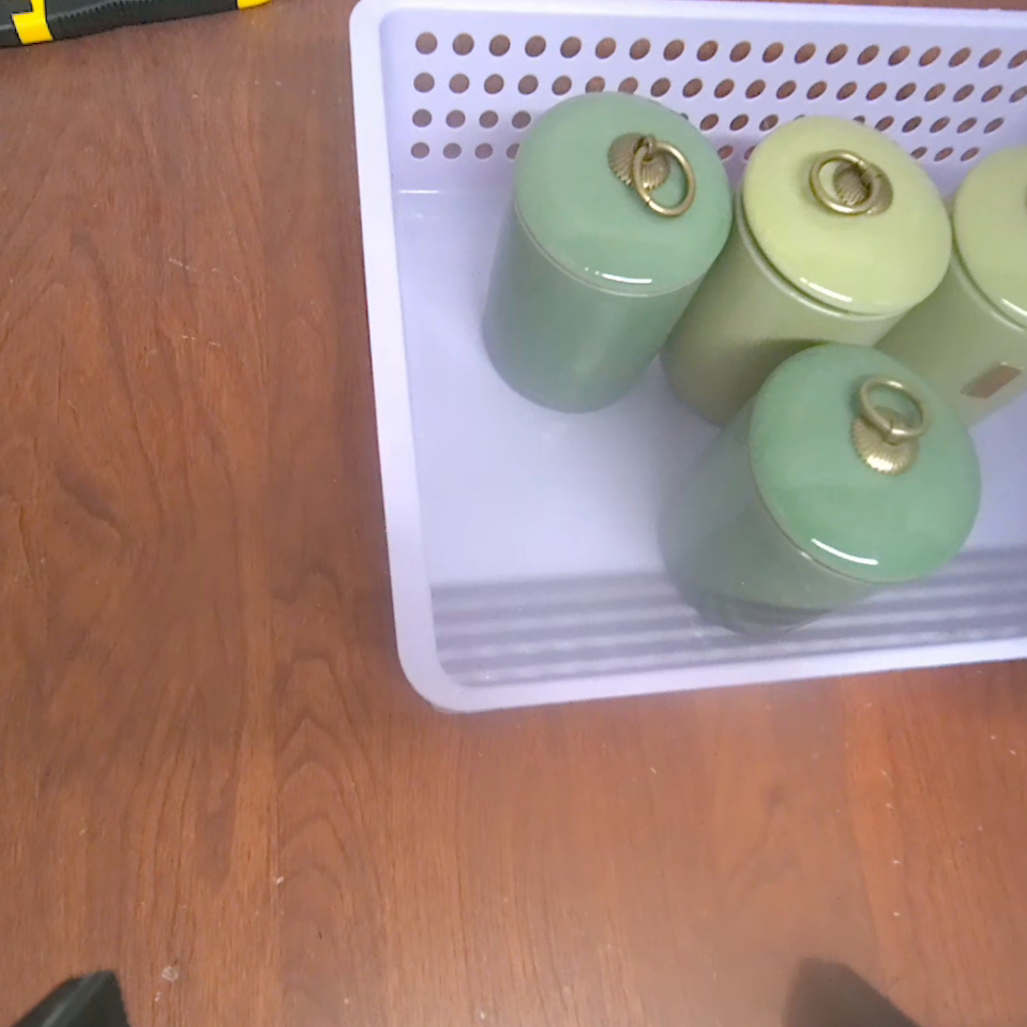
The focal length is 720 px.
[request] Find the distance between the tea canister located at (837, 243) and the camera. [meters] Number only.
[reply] 0.251
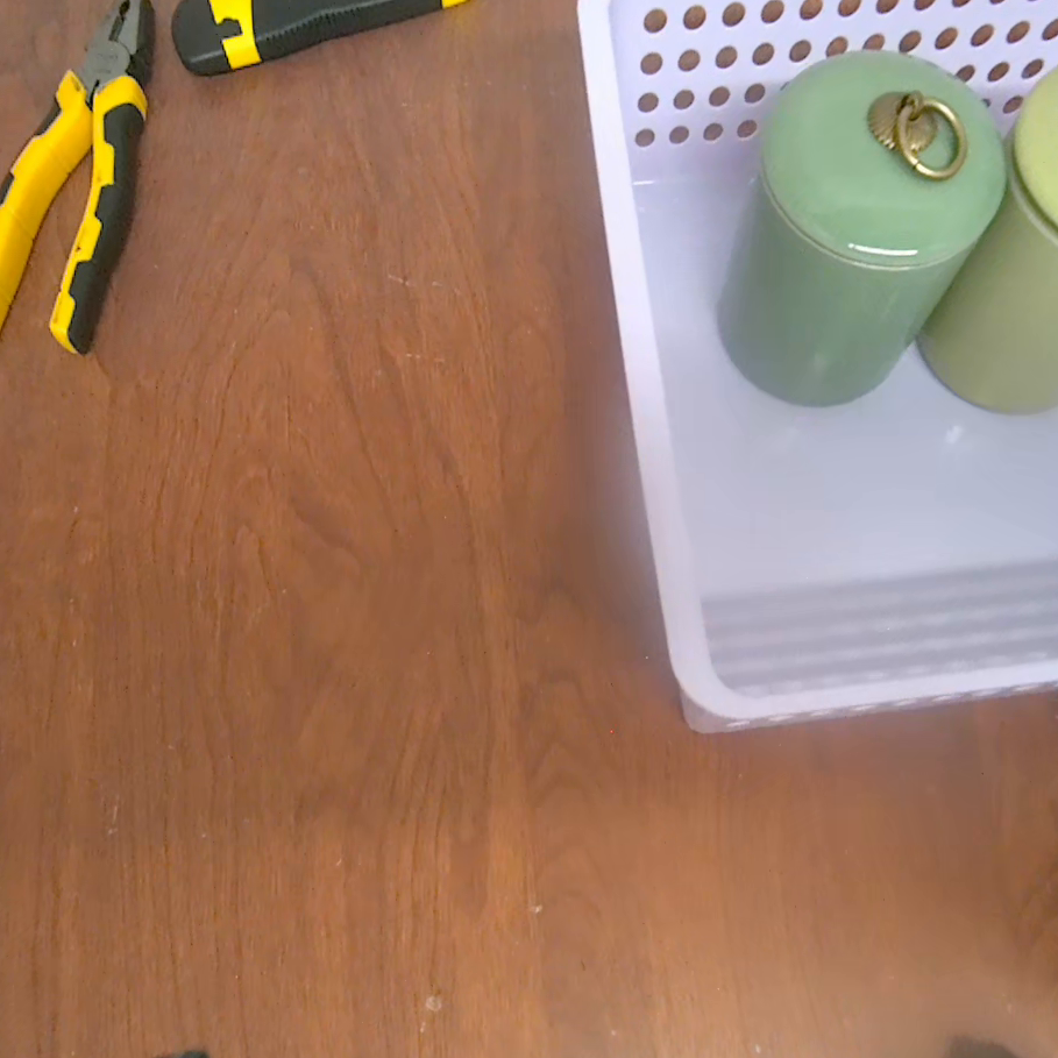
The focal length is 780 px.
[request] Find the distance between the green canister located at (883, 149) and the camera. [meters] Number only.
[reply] 0.245
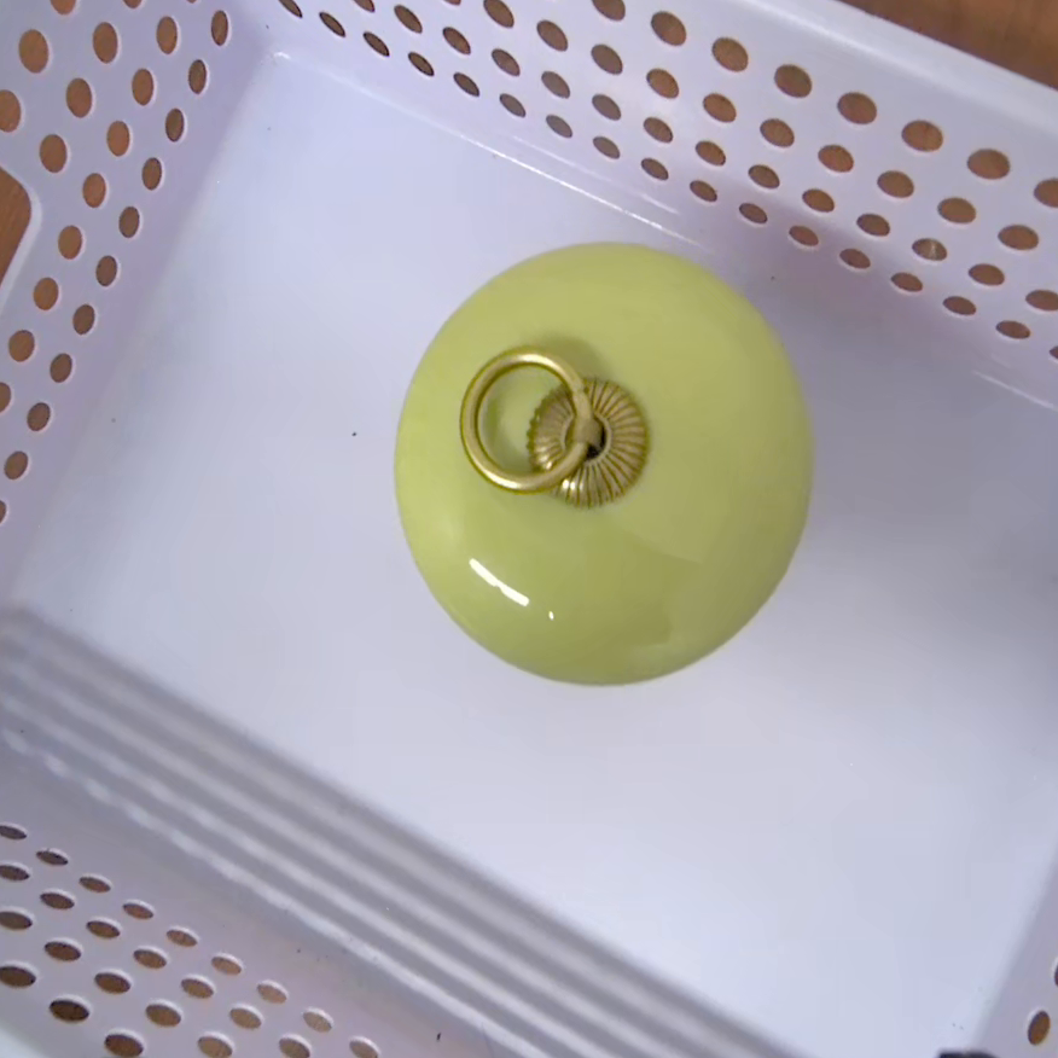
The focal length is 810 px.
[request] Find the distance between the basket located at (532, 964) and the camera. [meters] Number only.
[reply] 0.234
